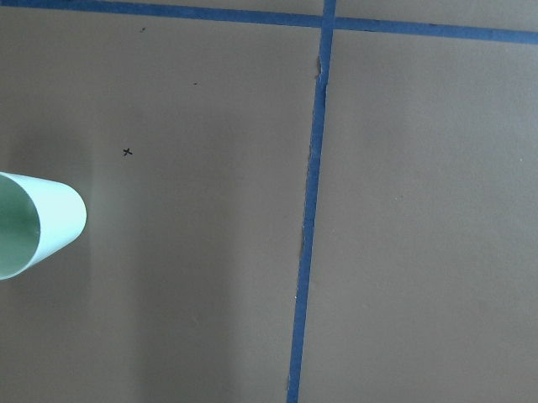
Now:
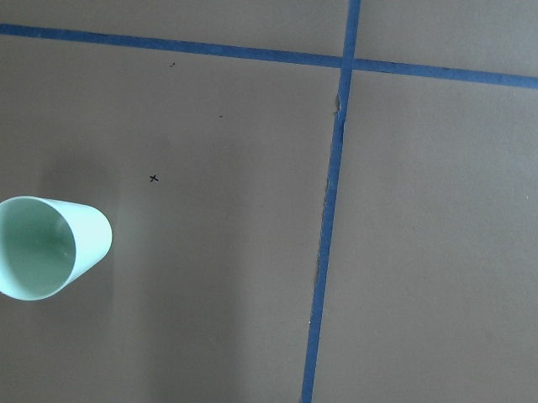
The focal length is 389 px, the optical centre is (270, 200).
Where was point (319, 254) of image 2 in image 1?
[304, 226]
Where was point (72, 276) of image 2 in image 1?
[38, 256]
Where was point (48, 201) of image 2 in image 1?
[8, 174]
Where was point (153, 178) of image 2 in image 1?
[127, 152]
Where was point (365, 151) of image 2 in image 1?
[349, 116]
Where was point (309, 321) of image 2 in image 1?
[295, 297]
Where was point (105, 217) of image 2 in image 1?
[78, 194]
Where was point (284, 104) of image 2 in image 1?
[262, 68]
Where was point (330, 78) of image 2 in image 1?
[310, 39]
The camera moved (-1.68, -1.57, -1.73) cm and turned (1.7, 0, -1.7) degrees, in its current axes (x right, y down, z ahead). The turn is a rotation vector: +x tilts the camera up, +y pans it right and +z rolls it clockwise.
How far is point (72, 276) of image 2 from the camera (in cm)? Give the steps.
Same point in image 1: (38, 256)
Lens distortion: small
Corrected for the turn = (38, 256) rotated by (-1.7, 0, 1.7) degrees = (35, 261)
Shift in x = 35 - 72 = -37 px
Pixels from centre = 35 - 270 = -235 px
Depth = (focal length * move right - pixels from centre * move ahead) / shift = (389 * (-1.68) - (-235) * (-1.73)) / (-37) = (-653.52 - 406.55) / (-37) = -1060.07 / (-37) = 28.7 cm
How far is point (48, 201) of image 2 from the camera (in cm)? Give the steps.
Same point in image 1: (8, 174)
Lens distortion: small
Corrected for the turn = (8, 174) rotated by (-1.7, 0, 1.7) degrees = (9, 178)
Shift in x = 9 - 48 = -39 px
Pixels from centre = 9 - 270 = -261 px
Depth = (focal length * move right - pixels from centre * move ahead) / shift = (389 * (-1.68) - (-261) * (-1.73)) / (-39) = (-653.52 - 451.53) / (-39) = -1105.05 / (-39) = 28.3 cm
